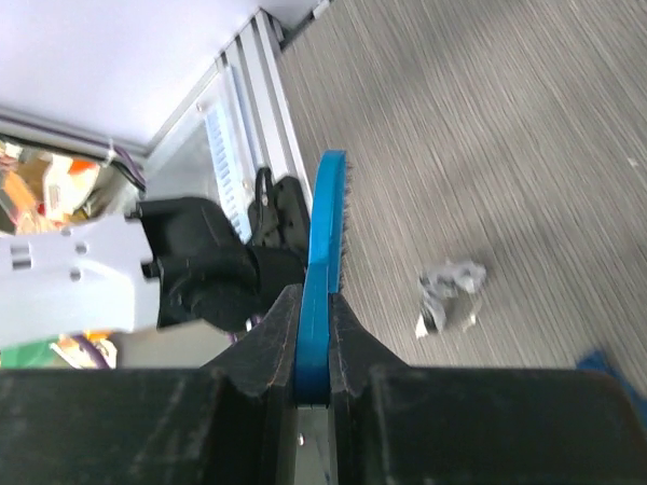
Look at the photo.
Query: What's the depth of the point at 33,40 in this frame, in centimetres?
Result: 43.1 centimetres
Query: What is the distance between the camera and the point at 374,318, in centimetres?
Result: 32.5 centimetres
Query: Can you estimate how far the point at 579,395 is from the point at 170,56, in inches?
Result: 22.1 inches
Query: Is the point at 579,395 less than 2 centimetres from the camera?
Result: no
